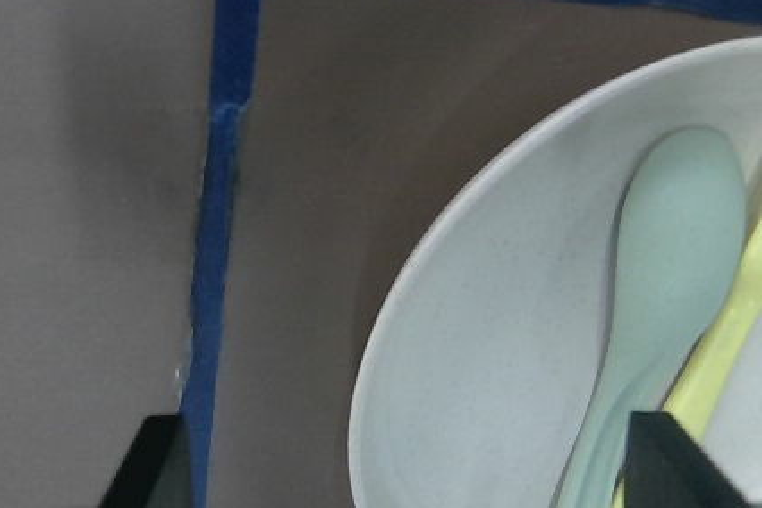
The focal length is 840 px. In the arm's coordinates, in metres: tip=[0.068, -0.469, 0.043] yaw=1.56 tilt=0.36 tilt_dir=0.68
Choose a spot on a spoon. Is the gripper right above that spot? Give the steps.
Spoon: pixel (684, 206)
Spot straight below the gripper: (332, 260)
Offset right in the image ≈ 0.090 m
Offset up in the image ≈ 0.012 m
Image right, in the arm's axes = (cos(yaw), sin(yaw)) = (cos(1.56), sin(1.56)) = (0.011, 1.000)
Image up, in the arm's axes = (-sin(yaw), cos(yaw)) = (-1.000, 0.011)
Move = offset right · image right + offset up · image up = 0.090 · (0.011, 1.000) + 0.012 · (-1.000, 0.011) = (-0.011, 0.090) m
New position = tip + move = (0.068, -0.469) + (-0.011, 0.090) = (0.057, -0.379) m
Distance to move = √((-0.011)² + 0.090²) = 0.091 m
Lined up (within 0.02 m)? 0.091 ≥ 0.02, so no
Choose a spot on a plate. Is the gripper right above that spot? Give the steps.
Plate: pixel (482, 358)
Spot straight below the gripper: (332, 260)
Offset right in the image ≈ 0.041 m
Offset up in the image ≈ -0.035 m
Image right, in the arm's axes = (cos(yaw), sin(yaw)) = (cos(1.56), sin(1.56)) = (0.011, 1.000)
Image up, in the arm's axes = (-sin(yaw), cos(yaw)) = (-1.000, 0.011)
Move = offset right · image right + offset up · image up = 0.041 · (0.011, 1.000) + (-0.035) · (-1.000, 0.011) = (0.035, 0.041) m
New position = tip + move = (0.068, -0.469) + (0.035, 0.041) = (0.103, -0.428) m
Distance to move = √(0.035² + 0.041²) = 0.054 m
Lined up (within 0.02 m)? 0.054 ≥ 0.02, so no
